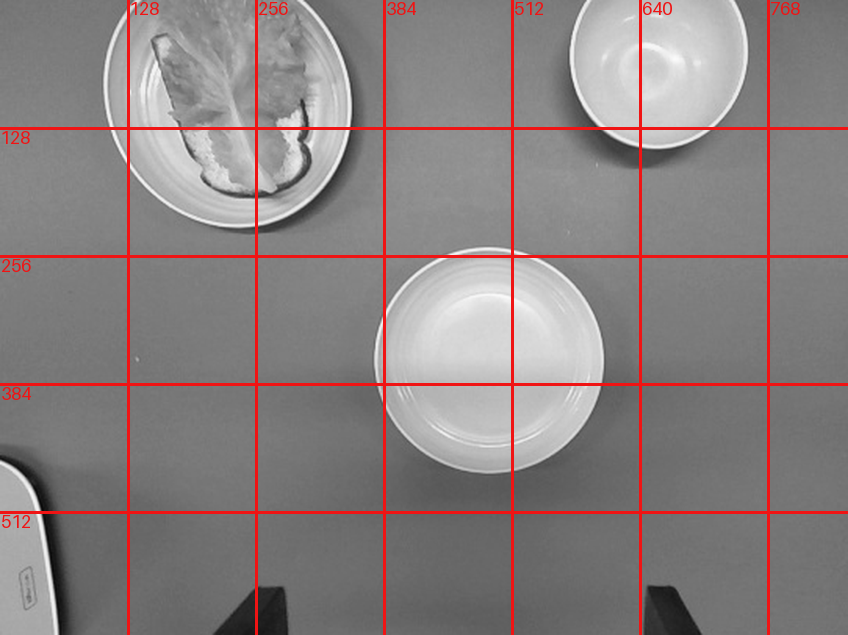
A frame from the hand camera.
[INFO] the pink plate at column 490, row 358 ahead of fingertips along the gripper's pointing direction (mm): 384
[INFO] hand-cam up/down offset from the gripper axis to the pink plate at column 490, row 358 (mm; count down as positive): -40
